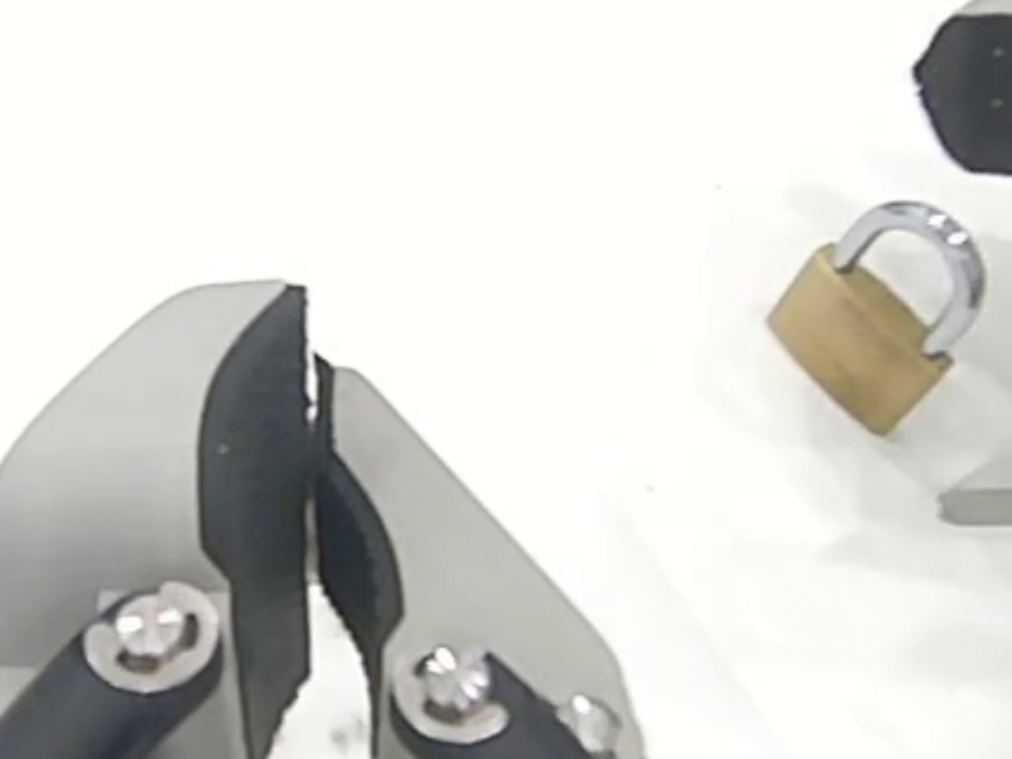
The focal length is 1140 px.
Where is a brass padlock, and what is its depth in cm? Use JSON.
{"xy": [842, 322], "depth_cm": 29.6}
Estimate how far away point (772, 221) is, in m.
0.343
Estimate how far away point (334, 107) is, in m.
0.352
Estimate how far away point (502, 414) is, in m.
0.299
